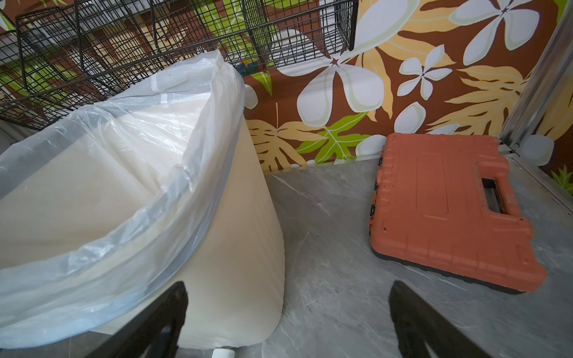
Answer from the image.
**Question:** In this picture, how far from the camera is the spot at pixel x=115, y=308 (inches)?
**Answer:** About 4.2 in from the camera.

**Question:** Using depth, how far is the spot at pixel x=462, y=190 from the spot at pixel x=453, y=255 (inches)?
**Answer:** That's roughly 4.5 in.

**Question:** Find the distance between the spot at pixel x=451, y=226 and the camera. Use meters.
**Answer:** 0.290 m, roughly.

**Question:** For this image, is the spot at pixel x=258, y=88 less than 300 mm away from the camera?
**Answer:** nope

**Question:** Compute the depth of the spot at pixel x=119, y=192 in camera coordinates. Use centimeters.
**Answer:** That's 29.1 cm.

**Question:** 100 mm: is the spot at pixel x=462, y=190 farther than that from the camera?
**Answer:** yep

